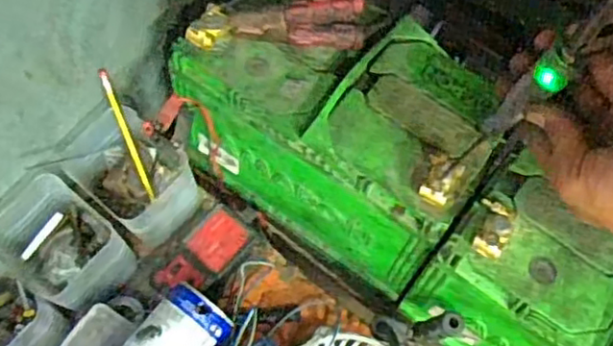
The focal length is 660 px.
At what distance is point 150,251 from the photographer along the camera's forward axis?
0.69 m

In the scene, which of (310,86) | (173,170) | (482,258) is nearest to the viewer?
(482,258)

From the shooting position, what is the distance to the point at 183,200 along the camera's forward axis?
0.65m

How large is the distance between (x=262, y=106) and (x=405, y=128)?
13.1cm

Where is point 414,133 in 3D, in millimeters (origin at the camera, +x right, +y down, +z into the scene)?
(98, -36, 594)

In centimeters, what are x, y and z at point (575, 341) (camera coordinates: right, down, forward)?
(21.4, 13.4, 51.4)

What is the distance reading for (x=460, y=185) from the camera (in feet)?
1.86

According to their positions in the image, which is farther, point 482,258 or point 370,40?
point 370,40

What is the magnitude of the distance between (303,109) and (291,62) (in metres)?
0.05

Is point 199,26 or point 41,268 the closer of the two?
point 199,26

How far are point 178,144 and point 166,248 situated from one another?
120 millimetres

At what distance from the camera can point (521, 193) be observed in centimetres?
55.8

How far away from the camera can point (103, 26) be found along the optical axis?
0.60m

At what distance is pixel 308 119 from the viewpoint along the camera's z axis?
58.9 centimetres

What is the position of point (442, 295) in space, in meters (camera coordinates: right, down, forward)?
(0.128, 0.115, 0.611)

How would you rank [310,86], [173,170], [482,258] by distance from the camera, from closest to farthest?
[482,258]
[310,86]
[173,170]

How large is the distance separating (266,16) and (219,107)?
95mm

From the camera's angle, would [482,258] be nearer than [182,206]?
Yes

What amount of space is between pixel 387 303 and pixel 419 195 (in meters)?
0.21

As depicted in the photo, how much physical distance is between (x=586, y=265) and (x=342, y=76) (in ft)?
0.89

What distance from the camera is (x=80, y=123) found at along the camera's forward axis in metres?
0.65

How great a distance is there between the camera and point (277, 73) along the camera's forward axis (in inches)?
23.91

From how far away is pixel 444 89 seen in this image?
61.6cm
